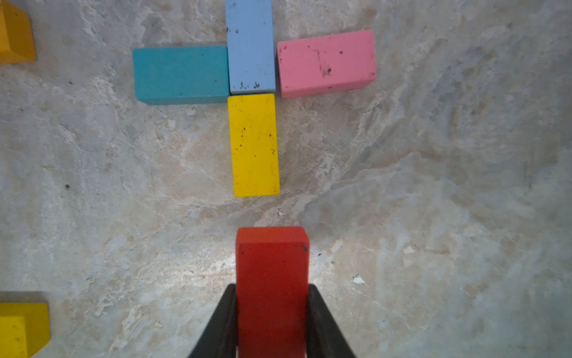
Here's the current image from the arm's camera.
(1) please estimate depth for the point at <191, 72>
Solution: 12.6 cm.
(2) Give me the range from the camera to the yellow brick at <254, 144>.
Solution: 13.1 cm.
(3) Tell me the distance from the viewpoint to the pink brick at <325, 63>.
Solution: 13.2 cm.
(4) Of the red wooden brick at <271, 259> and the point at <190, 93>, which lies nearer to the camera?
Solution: The red wooden brick at <271, 259>.
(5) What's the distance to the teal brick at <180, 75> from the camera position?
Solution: 12.6 cm.
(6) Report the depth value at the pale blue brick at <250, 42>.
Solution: 12.8 cm.
